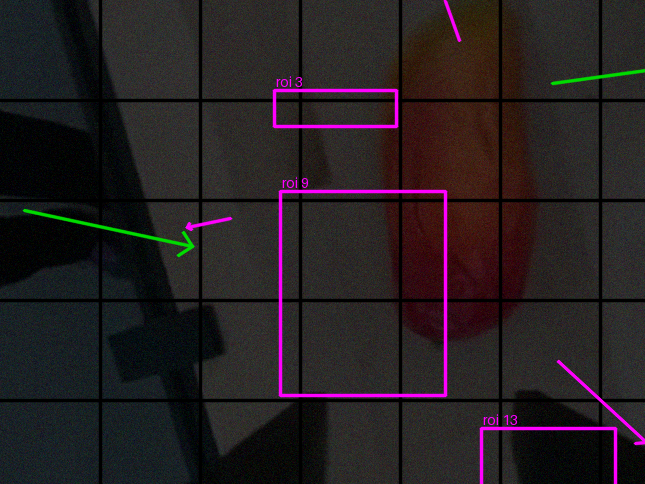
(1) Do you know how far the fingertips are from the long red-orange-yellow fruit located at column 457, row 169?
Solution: 11.9 centimetres from the fingertips.
